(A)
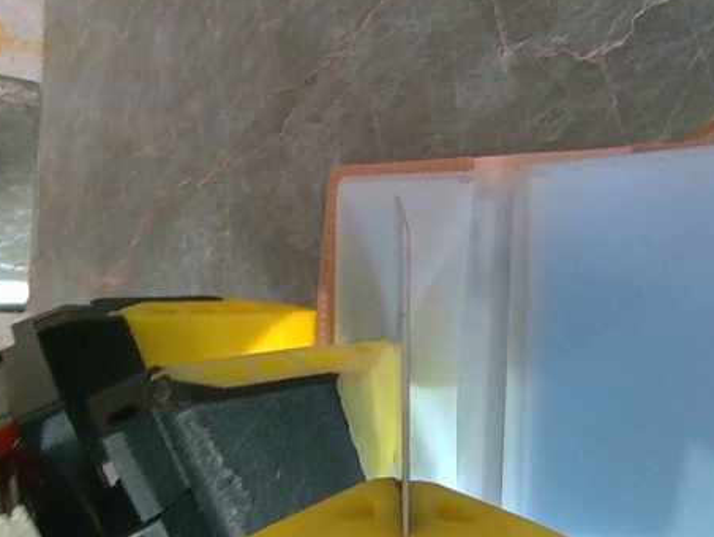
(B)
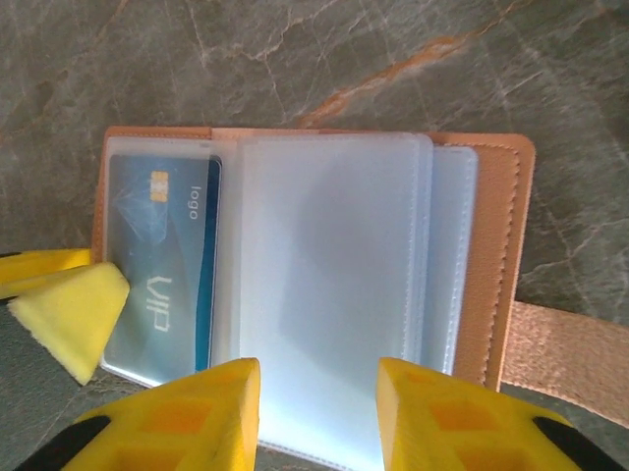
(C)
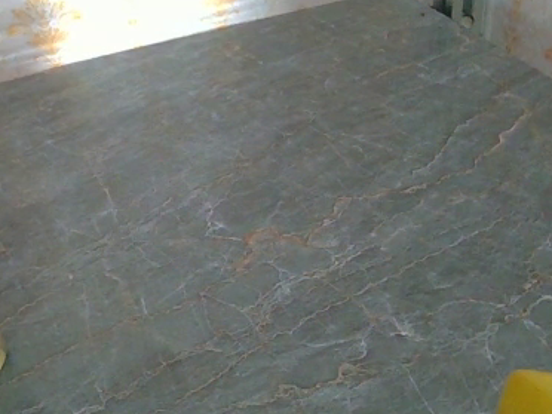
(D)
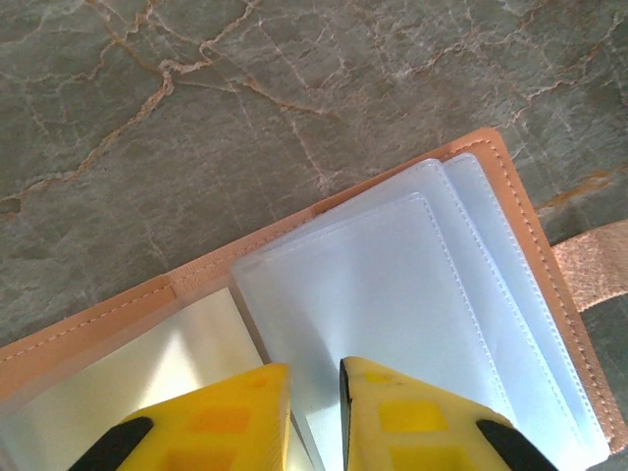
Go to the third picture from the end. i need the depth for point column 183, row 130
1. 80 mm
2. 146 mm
2
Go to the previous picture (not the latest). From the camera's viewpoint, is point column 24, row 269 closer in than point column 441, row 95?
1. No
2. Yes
2
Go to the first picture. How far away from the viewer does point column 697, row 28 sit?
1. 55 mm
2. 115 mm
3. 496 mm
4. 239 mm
2
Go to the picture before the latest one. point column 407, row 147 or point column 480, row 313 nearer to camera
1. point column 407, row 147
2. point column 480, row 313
2
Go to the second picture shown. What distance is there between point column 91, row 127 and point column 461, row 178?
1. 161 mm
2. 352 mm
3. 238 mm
1
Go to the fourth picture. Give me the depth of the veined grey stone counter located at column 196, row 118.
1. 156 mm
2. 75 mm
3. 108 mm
3
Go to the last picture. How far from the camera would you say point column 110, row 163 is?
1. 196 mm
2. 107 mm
2
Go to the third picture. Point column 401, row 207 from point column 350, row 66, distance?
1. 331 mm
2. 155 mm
2
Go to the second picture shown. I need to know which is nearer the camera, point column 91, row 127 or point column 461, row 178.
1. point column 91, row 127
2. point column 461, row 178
2
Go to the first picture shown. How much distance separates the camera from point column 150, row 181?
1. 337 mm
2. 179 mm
1
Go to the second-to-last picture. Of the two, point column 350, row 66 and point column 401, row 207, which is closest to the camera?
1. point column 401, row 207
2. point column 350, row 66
1
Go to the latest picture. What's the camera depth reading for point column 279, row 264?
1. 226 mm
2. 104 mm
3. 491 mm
2
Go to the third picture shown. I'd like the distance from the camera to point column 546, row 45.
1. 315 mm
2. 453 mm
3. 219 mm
2
